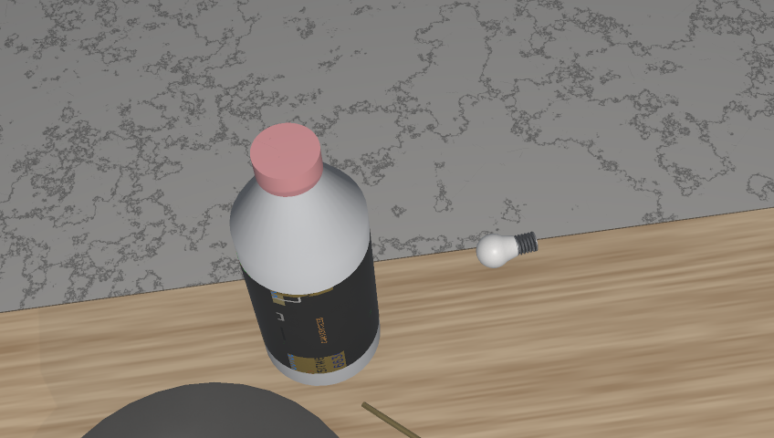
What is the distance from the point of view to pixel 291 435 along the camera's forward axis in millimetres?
545

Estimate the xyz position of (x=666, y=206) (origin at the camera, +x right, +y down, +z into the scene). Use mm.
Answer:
(375, -17, 1428)

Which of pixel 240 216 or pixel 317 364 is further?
pixel 317 364

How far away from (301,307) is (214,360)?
0.346 feet

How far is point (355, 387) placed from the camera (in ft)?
1.875

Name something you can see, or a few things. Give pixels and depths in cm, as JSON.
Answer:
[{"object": "bulb", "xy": [504, 248], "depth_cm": 59.5}]

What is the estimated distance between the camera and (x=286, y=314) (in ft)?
1.667

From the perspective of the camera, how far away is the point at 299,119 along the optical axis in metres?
1.540

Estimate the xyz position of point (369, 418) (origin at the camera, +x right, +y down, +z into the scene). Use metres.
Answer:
(-0.009, 0.105, 0.561)

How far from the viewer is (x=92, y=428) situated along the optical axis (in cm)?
54.8

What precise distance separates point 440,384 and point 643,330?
0.380 feet

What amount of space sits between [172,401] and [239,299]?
0.246 feet

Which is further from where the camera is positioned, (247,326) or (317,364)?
(247,326)

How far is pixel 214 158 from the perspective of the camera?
1.507 m

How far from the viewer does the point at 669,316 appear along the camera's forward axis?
58.7 cm

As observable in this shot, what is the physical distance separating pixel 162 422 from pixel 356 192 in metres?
0.167

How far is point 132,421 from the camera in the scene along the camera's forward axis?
1.809 feet
